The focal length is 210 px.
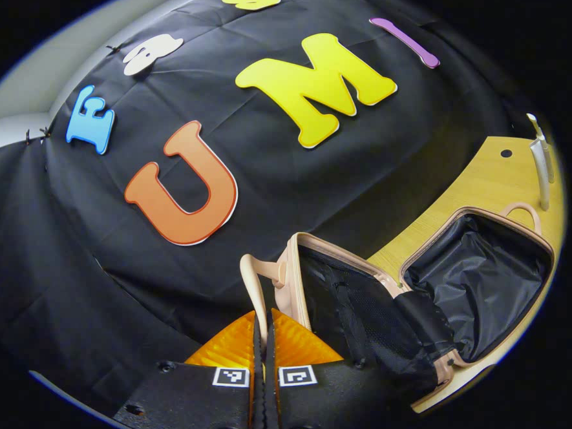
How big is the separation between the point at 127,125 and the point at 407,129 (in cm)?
72.2

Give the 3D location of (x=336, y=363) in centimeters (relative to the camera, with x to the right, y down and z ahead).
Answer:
(2.4, 7.1, 6.3)

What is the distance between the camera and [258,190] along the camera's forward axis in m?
0.42

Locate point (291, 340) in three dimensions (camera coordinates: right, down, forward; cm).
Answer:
(0.5, 7.8, 9.3)

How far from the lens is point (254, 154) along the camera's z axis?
0.41 metres

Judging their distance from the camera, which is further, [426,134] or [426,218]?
[426,218]

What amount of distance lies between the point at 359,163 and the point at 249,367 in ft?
1.39

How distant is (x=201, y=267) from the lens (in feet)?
1.52

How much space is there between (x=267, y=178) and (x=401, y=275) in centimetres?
34.9

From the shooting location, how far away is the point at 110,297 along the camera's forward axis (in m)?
0.33

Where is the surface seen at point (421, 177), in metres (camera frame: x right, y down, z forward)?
(0.330, -0.102, 0.413)

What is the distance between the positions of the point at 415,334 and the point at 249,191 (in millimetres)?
427

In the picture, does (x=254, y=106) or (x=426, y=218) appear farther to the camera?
(x=426, y=218)

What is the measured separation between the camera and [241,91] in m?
0.38

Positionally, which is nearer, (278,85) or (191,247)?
(278,85)

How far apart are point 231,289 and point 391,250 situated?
0.42 meters

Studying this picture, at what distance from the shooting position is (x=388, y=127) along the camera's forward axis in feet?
1.24

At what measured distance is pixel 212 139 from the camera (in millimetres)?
401

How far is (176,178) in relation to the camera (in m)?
0.42

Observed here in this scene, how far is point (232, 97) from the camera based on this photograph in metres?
0.38

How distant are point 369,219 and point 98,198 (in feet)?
2.45
